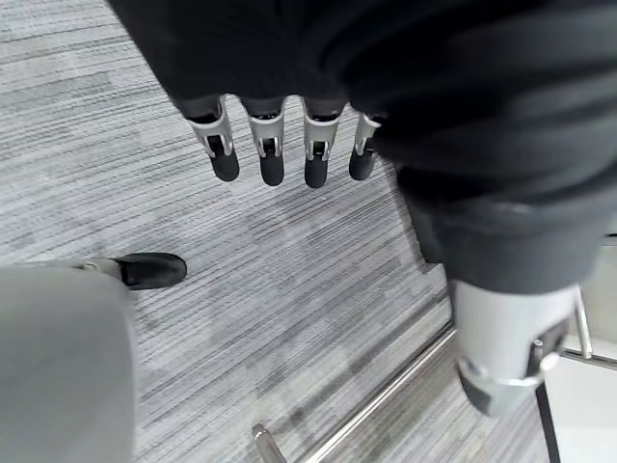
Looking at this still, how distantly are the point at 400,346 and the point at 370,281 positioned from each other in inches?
9.10

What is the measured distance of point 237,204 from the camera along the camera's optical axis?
0.661 m

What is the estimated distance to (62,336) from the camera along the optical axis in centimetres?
14.9

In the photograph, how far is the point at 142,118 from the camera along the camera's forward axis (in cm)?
57.7

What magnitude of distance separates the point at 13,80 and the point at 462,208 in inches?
29.04

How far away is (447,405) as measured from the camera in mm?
1004

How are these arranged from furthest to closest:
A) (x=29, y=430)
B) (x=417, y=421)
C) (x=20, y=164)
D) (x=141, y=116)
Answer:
1. (x=417, y=421)
2. (x=141, y=116)
3. (x=20, y=164)
4. (x=29, y=430)

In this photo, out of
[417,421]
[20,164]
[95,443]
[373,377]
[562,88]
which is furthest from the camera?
[417,421]

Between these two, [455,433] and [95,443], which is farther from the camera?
[455,433]

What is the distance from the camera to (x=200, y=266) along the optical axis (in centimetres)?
62.5

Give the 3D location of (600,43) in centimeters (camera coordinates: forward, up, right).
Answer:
(3.4, 2.4, 3.3)

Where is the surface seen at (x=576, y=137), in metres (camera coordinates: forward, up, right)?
(0.035, 0.013, 0.030)

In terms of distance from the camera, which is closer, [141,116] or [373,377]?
[141,116]

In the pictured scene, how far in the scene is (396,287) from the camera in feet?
2.915

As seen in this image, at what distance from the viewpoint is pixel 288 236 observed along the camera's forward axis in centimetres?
71.8

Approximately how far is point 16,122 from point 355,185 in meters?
0.678

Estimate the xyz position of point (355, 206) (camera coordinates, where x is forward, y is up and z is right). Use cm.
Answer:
(81.0, 11.3, 10.8)

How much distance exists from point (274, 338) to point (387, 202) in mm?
484

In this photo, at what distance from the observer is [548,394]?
49.50 inches

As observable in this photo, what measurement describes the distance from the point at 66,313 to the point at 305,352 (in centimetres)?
63.4

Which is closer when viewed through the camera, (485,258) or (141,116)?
(485,258)

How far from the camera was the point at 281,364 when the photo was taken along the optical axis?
2.330 feet

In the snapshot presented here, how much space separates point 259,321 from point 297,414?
25.2 centimetres
